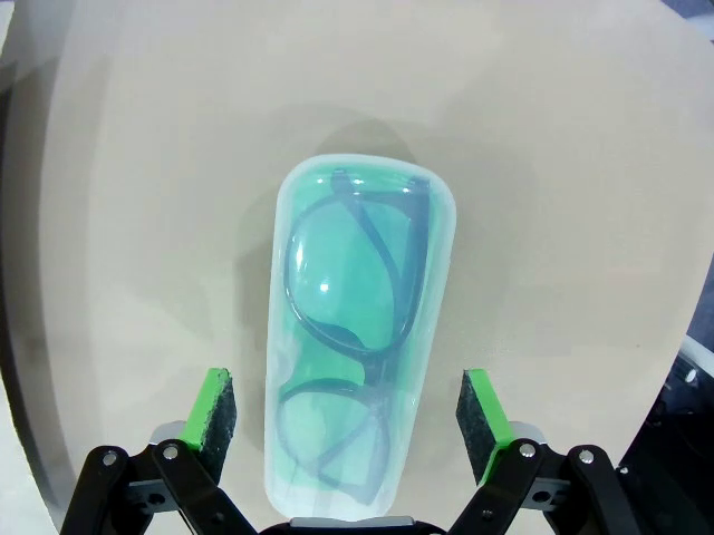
Query: How much farther than the spot at pixel 214,463 is the spot at pixel 210,98 from the camera?
Result: About 1.5 inches
Query: So how far away from us is the spot at pixel 377,269 in this picture?
Result: About 5.5 inches
Query: depth from camera for the spot at pixel 702,217
Result: About 6.3 inches
Query: Who's farther from the camera here, the spot at pixel 598,467 or the spot at pixel 610,163?
Result: The spot at pixel 610,163
